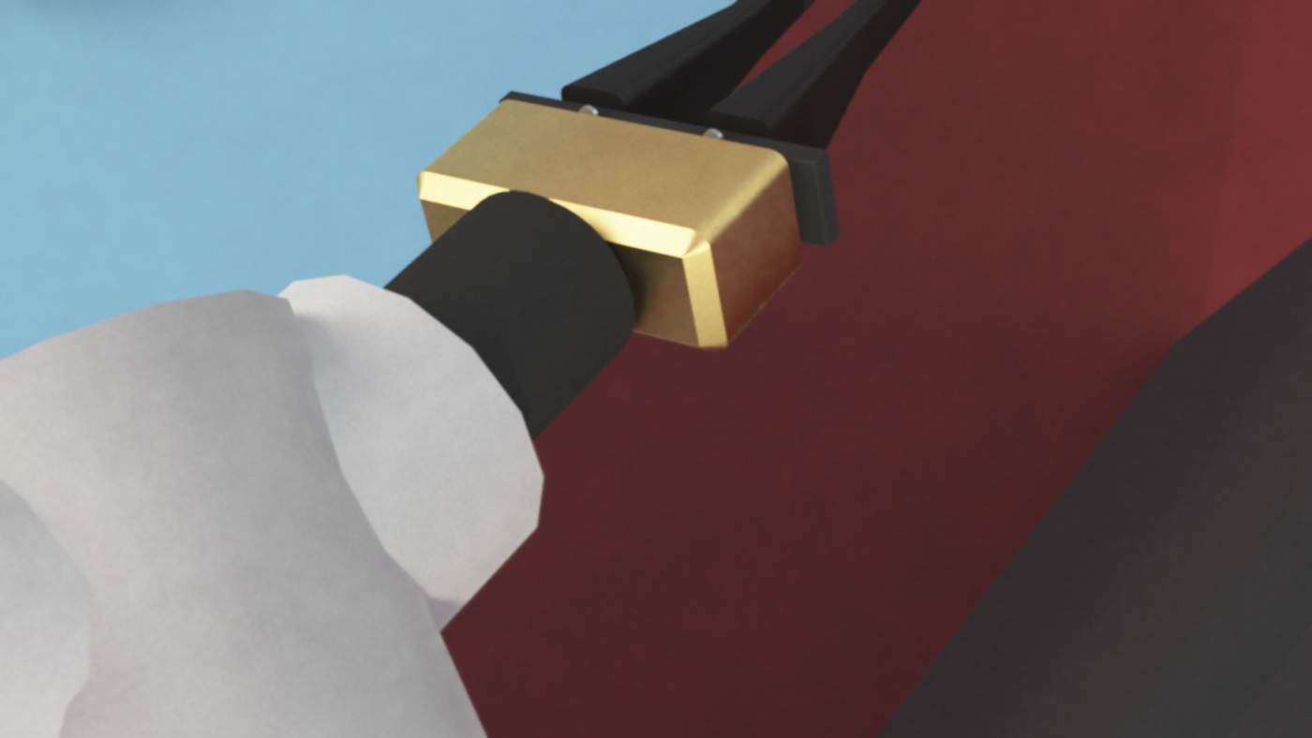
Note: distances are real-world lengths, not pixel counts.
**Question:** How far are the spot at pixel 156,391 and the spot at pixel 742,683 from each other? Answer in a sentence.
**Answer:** That's roughly 1.39 meters.

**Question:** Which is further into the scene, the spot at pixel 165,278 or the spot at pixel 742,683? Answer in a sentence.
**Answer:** That would be the spot at pixel 742,683.

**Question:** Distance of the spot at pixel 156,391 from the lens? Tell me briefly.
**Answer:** Estimated at 0.38 meters.

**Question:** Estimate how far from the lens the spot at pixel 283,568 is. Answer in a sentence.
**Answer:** It's roughly 0.38 meters from the lens.

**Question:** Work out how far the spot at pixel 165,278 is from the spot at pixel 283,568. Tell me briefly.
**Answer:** About 0.53 meters apart.

